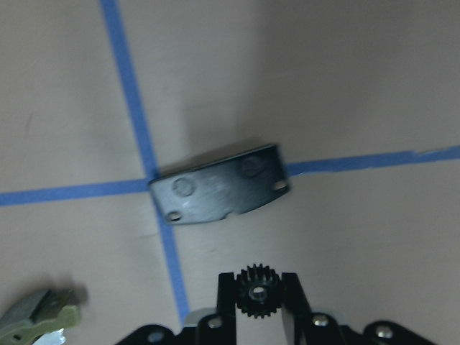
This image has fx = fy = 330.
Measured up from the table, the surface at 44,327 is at 2 centimeters.
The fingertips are 8 centimeters off the table.
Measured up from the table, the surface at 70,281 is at 0 centimeters.
